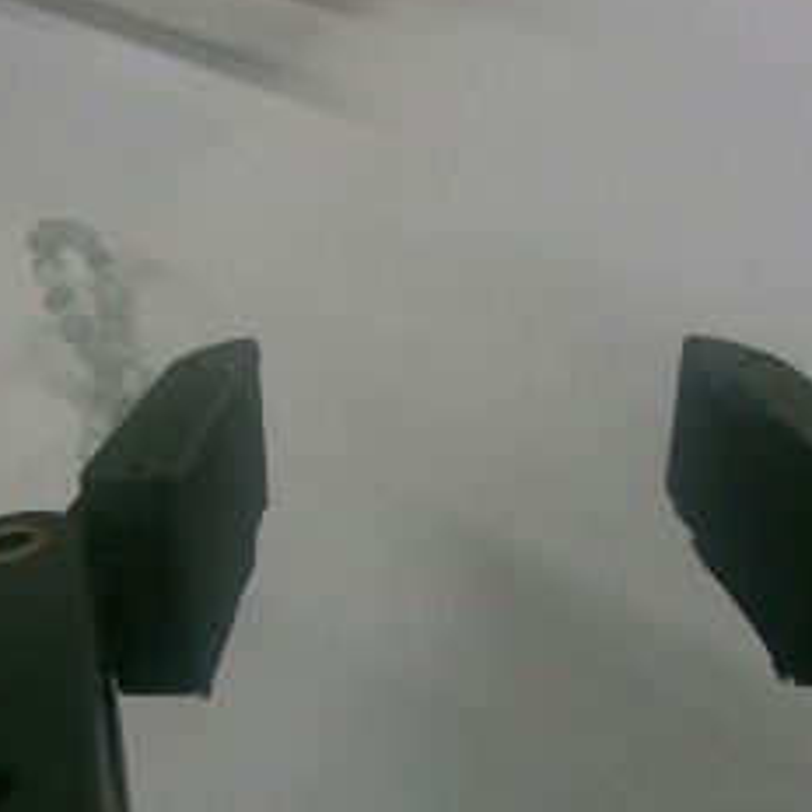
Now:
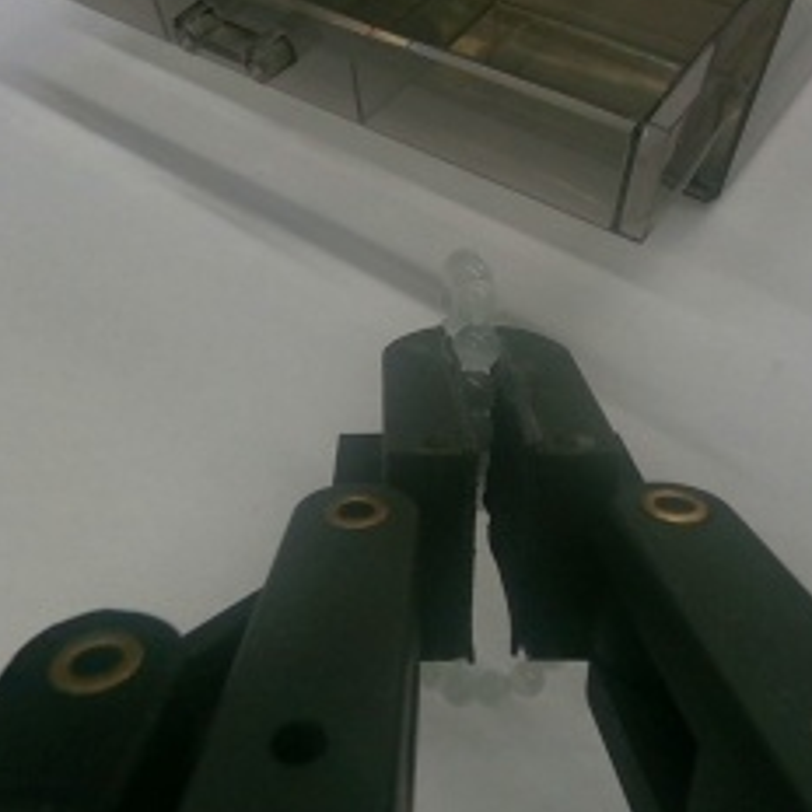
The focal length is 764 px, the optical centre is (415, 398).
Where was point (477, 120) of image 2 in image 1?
out of view
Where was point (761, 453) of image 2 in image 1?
[453, 134]
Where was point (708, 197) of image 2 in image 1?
out of view
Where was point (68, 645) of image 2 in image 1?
on the gripper
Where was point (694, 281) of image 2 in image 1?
[410, 12]
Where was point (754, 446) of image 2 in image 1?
[447, 129]
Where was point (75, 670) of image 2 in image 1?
on the gripper
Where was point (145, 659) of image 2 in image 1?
on the gripper
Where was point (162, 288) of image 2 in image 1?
out of view
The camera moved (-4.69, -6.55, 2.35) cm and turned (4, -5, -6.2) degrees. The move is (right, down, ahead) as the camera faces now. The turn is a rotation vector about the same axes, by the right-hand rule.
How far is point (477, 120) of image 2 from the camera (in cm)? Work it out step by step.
In image 1: out of view, so can't triangulate
Estimated depth ≈ 17.1 cm
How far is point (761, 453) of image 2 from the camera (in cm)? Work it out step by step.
In image 1: (453, 134)
Lens distortion: small
Corrected for the turn = (453, 134) rotated by (-4, 5, 6.2) degrees = (544, 199)
Shift in y = 199 - 453 = -254 px
Pixels from centre = 199 - 398 = -199 px
Depth = (focal length · move down - pixels from centre · move ahead) / shift = (764 · (-6.55) - (-199) · 2.35) / (-254) = (-5004.2 - (-467.65)) / (-254) = -4536.55 / (-254) = 17.9 cm
